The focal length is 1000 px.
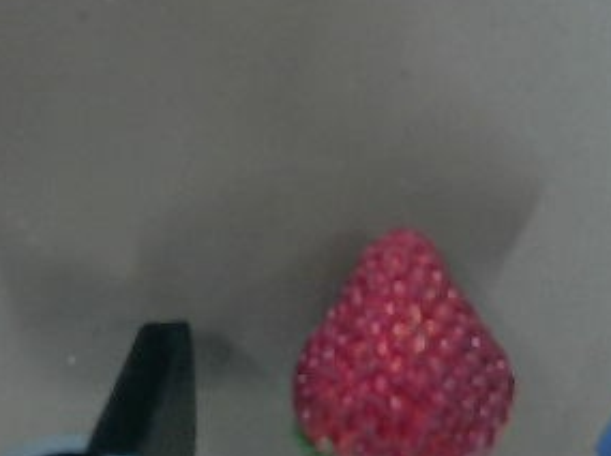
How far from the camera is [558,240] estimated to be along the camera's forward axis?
0.156 metres

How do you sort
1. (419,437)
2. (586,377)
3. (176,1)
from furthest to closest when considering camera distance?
(586,377) > (419,437) > (176,1)

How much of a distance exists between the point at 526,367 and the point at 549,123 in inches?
1.93

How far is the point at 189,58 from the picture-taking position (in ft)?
0.412

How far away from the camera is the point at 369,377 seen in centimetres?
14.2

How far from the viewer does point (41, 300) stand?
5.69 inches

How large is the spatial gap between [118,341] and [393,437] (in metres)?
0.043

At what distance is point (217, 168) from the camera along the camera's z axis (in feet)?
0.447

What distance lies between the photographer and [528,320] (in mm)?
165

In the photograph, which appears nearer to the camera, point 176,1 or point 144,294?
point 176,1

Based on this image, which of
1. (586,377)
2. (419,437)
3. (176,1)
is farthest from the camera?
(586,377)

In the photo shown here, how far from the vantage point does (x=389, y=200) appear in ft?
0.476

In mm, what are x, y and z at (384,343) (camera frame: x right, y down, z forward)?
(11, 16, 142)

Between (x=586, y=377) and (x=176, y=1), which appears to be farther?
(x=586, y=377)

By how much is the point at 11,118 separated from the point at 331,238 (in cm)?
4.8

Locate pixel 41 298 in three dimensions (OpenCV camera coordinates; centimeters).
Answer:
(-3.7, 1.0, 14.4)

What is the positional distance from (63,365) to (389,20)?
7.1 centimetres

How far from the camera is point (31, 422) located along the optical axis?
158mm

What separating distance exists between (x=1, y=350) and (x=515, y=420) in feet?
0.288

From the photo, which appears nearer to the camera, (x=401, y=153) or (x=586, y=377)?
(x=401, y=153)

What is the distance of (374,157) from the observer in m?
0.140

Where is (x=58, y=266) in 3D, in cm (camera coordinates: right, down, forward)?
(-3.4, 0.5, 14.2)

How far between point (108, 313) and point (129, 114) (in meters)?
0.034
